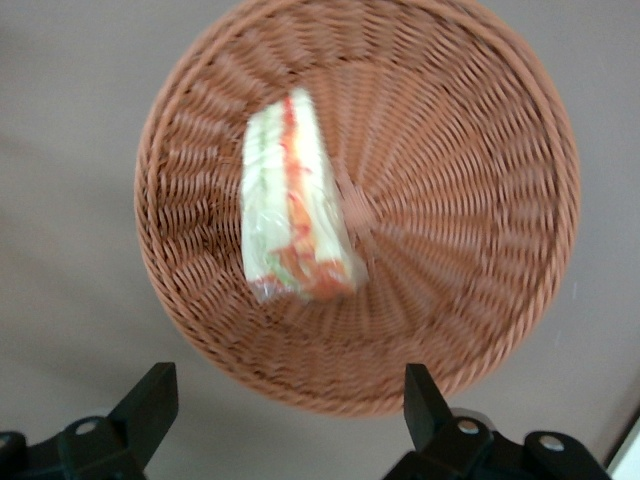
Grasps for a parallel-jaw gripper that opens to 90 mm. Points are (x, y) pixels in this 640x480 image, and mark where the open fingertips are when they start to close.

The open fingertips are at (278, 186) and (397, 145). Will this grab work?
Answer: No

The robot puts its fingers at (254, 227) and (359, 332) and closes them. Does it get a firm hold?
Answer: No

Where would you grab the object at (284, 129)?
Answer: [[224, 227], [353, 197]]

